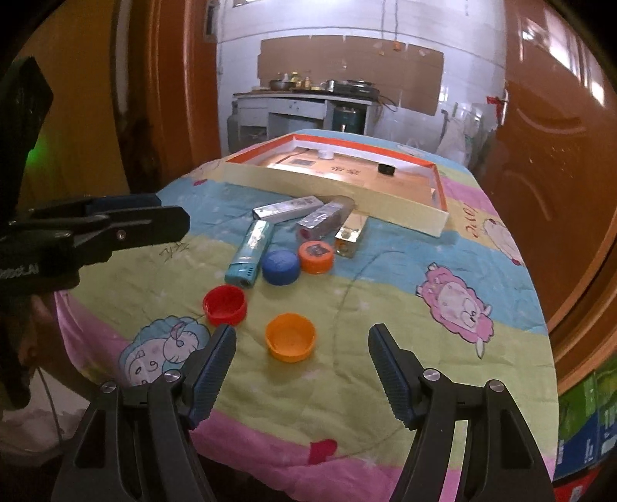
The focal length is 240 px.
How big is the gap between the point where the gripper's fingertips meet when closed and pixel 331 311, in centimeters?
4.0

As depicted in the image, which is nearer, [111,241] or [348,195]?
[111,241]

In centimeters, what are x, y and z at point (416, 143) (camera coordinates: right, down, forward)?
(68.2, -74.0, 120.3)

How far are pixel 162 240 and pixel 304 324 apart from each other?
3.75 inches

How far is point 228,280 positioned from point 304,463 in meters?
0.136

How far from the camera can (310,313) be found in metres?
0.162

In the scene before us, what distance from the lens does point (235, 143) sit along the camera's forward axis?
6.897 feet

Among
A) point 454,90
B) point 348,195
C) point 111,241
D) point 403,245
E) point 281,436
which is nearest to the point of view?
point 111,241

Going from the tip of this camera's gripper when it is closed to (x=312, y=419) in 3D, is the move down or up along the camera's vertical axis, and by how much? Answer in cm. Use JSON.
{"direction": "down", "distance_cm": 4.6}

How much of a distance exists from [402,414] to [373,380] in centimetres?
6.3

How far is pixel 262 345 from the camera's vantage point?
14.2 centimetres

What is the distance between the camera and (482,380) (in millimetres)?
118

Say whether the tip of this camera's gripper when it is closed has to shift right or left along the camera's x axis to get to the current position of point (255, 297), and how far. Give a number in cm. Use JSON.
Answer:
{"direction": "left", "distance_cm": 3.7}

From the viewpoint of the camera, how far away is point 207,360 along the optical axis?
0.267 ft

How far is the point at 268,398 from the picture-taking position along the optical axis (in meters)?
0.116

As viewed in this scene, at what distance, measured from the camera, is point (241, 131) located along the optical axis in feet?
6.328

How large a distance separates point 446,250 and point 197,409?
10.06 inches

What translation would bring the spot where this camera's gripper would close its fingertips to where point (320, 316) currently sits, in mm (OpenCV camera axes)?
(10, -1, 32)

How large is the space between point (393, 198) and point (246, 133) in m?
2.165

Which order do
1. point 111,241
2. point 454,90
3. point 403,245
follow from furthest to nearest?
1. point 454,90
2. point 403,245
3. point 111,241

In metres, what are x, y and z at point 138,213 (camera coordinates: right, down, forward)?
(-0.077, -0.024, 0.090)

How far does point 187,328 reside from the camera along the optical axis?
0.147m

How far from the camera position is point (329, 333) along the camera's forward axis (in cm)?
15.1

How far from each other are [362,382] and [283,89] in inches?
82.51

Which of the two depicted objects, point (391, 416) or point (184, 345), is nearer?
point (391, 416)

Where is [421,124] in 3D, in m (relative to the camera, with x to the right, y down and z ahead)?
(1.026, -1.231, 1.645)

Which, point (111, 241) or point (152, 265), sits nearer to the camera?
point (111, 241)
